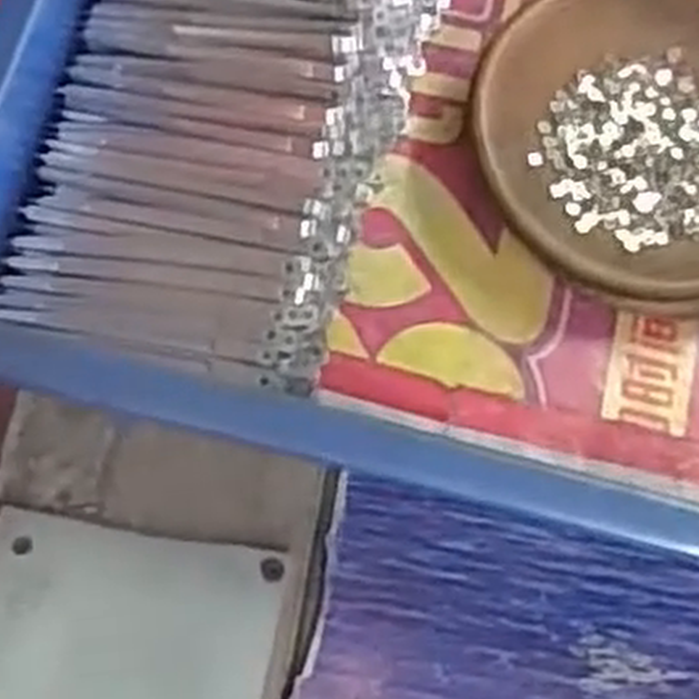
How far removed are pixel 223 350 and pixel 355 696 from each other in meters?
0.115

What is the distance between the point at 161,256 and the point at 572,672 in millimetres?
178

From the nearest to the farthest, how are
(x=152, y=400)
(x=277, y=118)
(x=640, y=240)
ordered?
(x=152, y=400) → (x=277, y=118) → (x=640, y=240)

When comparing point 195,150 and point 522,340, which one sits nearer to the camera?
point 195,150

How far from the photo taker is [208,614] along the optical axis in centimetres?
37.8

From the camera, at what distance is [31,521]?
0.382 meters

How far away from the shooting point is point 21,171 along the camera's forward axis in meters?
0.379

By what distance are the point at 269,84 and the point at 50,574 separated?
6.42 inches

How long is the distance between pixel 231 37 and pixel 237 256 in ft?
0.224

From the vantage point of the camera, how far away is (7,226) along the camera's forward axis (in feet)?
1.224

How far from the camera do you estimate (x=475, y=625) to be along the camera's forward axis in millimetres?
392

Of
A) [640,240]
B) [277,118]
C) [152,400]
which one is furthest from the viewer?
[640,240]

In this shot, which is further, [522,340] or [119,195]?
[522,340]

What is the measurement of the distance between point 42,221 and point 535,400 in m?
0.168

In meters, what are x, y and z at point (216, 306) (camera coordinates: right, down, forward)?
(-0.039, -0.013, 0.357)

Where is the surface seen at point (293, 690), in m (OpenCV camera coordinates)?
(-0.017, 0.102, 0.377)

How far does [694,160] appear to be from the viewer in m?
0.417

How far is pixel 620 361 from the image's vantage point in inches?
16.40

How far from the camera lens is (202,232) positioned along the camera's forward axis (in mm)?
364

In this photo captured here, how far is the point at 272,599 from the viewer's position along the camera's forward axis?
15.09 inches

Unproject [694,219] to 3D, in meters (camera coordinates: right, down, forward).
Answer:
(0.112, -0.043, 0.410)

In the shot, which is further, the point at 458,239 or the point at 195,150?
the point at 458,239

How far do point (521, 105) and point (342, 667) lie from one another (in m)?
0.188
